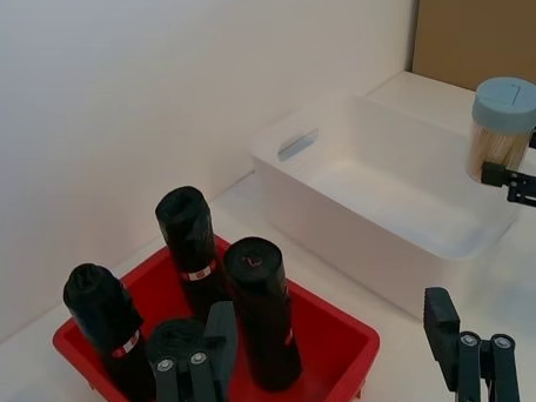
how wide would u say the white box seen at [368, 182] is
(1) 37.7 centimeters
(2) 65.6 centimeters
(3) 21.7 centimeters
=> 3
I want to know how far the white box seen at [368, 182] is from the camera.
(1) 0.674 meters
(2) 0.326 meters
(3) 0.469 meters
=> 1
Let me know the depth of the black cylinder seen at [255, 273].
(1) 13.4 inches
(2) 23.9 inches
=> 1
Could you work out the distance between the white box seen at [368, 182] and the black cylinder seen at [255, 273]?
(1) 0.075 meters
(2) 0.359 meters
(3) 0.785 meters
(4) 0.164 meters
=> 2
